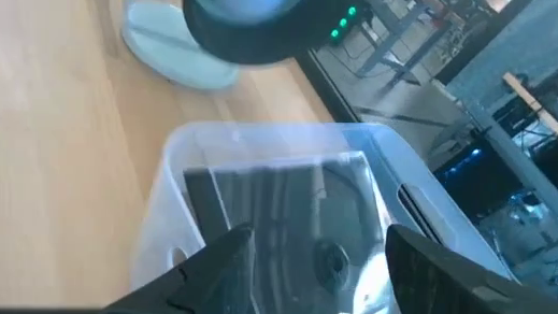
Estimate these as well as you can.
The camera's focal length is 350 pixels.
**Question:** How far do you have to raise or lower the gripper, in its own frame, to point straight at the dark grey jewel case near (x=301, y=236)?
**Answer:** 1.1 in down.

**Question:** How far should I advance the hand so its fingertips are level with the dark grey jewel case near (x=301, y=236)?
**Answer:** About 2.3 in.

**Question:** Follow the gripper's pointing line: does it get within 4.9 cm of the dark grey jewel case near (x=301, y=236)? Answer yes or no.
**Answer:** yes

